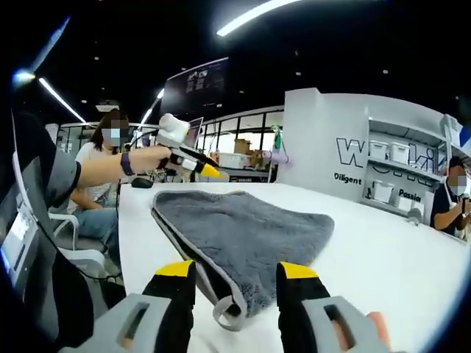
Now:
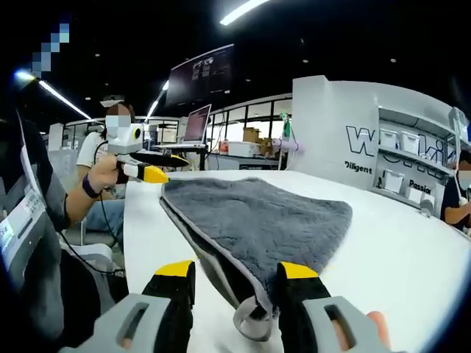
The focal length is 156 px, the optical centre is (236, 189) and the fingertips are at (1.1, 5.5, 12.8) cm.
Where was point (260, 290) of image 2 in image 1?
[236, 292]
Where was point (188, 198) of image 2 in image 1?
[177, 210]
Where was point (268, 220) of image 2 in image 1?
[250, 233]
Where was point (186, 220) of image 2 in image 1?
[176, 231]
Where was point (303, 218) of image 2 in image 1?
[284, 231]
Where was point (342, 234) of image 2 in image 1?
[320, 247]
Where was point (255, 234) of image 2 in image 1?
[238, 246]
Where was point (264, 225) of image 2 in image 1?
[247, 237]
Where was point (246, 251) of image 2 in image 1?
[226, 259]
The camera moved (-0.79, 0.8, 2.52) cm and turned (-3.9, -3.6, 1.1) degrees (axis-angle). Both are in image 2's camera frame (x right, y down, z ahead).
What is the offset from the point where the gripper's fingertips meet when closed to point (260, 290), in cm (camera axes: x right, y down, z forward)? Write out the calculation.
In image 1: (236, 292)
Lens distortion: too large to triangulate
Estimated depth ≈ 9.3 cm
Right of the camera ≈ 1.7 cm
Down from the camera ≈ 7.3 cm
Offset = (right, down, depth) - fingertips = (1.7, 7.3, 9.3) - (1.1, 5.5, 12.8) = (0.6, 1.8, -3.5) cm
If I closed now, would that point be between the fingertips? maybe
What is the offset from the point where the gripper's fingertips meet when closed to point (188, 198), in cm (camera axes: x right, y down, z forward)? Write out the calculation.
In image 1: (177, 210)
Lens distortion: small
Without the rotation = (177, 210) rotated by (3.9, 3.6, -1.1) degrees = (189, 200)
Shift in y = 200 - 198 = 2 px, too small to triangulate
Estimated depth ≈ 30.0 cm
Right of the camera ≈ -9.7 cm
Down from the camera ≈ 1.8 cm
Offset = (right, down, depth) - fingertips = (-9.7, 1.8, 30.0) - (1.1, 5.5, 12.8) = (-10.8, -3.7, 17.2) cm
If I closed now, would that point be between the fingertips? no
